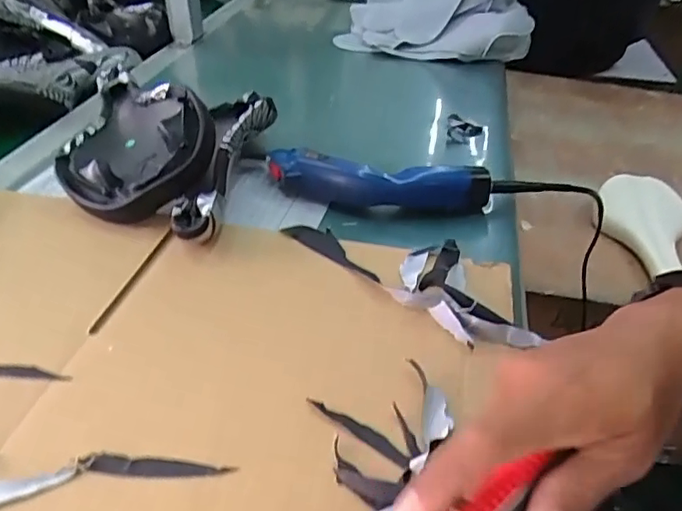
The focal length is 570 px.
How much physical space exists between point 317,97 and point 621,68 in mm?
1010

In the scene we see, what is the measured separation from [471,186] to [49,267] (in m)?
0.38

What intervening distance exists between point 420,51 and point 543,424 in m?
0.88

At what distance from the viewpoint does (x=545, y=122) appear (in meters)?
1.17

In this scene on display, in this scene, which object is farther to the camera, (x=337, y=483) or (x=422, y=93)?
(x=422, y=93)

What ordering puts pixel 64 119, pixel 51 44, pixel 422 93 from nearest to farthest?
pixel 64 119 < pixel 51 44 < pixel 422 93

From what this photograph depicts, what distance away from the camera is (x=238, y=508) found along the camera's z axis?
30.7cm

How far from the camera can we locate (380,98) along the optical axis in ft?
3.54

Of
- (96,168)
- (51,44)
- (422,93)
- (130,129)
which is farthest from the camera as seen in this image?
(422,93)

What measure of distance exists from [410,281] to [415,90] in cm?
67.0

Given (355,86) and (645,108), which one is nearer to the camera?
(355,86)

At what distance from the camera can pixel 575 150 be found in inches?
44.29

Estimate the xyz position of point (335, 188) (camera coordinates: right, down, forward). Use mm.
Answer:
(-5, -66, 573)

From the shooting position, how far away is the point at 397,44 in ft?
3.31

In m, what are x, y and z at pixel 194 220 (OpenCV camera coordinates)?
(-0.121, -0.029, 0.480)

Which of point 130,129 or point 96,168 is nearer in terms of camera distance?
point 96,168

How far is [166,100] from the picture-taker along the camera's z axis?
0.54 meters

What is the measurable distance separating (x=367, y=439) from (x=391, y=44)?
0.84 m

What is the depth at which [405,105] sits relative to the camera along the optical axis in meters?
1.09

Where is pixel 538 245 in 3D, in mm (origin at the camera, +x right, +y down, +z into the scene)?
(322, -16, 923)

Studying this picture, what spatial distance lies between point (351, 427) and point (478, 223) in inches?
11.89

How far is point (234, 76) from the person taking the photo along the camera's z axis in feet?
3.53

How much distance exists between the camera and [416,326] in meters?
0.42
